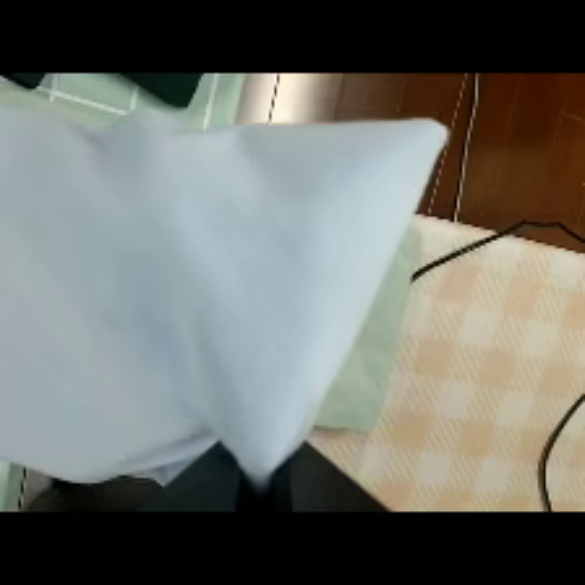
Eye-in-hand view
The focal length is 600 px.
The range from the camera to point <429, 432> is 53.9 cm.
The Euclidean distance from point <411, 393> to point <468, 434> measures 7.6 cm.
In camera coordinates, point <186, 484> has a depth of 14.4 cm.
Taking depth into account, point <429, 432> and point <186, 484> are 43.5 cm apart.
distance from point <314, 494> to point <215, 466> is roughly 3.0 cm
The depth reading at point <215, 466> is 15.8 cm.
